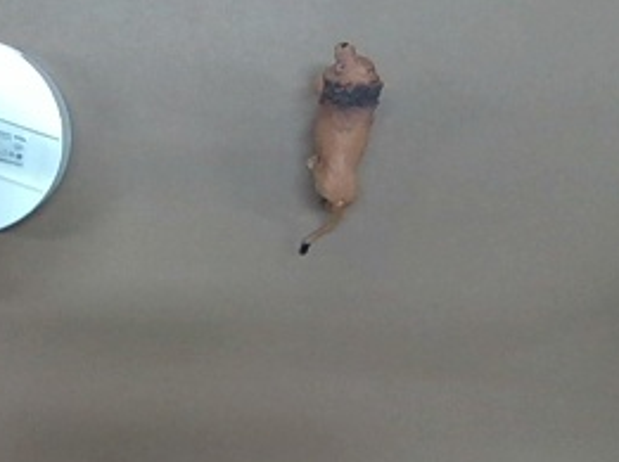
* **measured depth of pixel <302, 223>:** 0.591 m
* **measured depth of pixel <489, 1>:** 0.587 m
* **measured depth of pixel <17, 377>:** 0.580 m
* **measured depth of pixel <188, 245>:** 0.583 m
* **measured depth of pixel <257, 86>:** 0.576 m
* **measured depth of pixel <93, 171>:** 0.570 m
